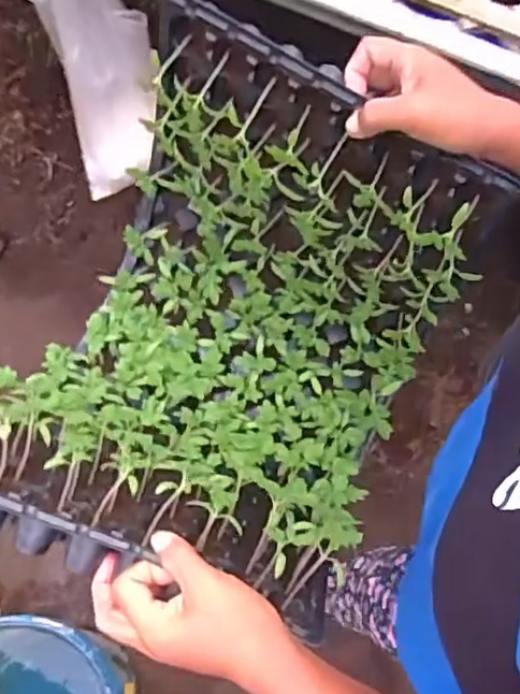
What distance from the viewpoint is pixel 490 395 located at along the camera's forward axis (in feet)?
1.189

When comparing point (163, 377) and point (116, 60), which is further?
point (116, 60)

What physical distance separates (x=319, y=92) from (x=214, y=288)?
0.606ft

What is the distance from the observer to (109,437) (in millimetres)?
468

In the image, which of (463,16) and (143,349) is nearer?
(143,349)

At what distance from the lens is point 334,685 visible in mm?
353

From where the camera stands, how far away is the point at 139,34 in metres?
0.952

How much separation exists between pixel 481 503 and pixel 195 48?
0.393 meters

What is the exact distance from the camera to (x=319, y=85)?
1.574 feet

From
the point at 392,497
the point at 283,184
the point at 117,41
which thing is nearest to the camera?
the point at 283,184

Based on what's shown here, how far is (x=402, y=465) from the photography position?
1.359m

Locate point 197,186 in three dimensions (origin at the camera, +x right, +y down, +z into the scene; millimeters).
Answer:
(-47, -128, 555)

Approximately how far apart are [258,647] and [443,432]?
1.086 metres

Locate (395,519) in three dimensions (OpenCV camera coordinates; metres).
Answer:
(0.286, 0.362, 1.305)

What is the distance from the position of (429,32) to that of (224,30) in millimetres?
321

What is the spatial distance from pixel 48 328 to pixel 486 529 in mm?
1471

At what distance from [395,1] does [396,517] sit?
3.085ft

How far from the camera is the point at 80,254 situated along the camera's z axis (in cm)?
161.4

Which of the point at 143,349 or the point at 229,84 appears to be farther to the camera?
the point at 143,349

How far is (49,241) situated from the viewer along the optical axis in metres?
1.614

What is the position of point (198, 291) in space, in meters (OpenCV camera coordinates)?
(-0.052, -0.046, 0.599)

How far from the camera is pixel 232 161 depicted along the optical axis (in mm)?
526

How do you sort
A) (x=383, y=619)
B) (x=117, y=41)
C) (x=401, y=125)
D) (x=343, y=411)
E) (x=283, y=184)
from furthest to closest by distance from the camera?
(x=117, y=41), (x=383, y=619), (x=343, y=411), (x=283, y=184), (x=401, y=125)
